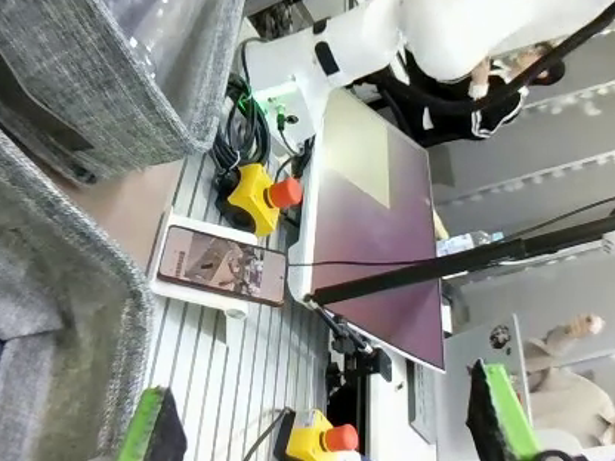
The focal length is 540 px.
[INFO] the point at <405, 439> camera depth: 35 inches
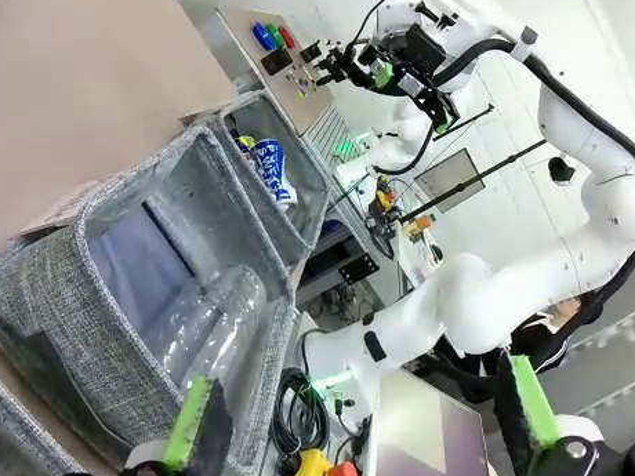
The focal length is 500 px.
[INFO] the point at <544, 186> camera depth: 131 inches
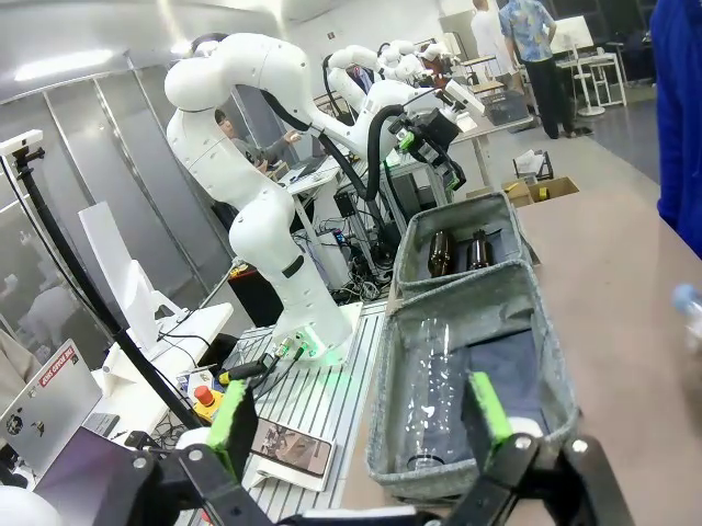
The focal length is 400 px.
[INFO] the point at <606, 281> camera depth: 22 inches
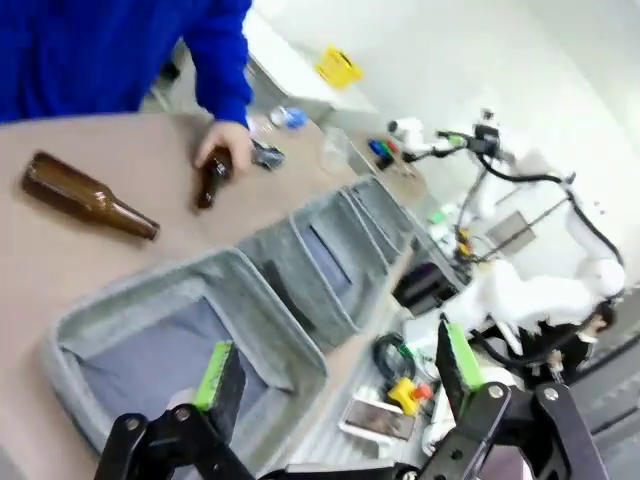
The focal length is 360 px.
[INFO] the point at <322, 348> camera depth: 23 inches
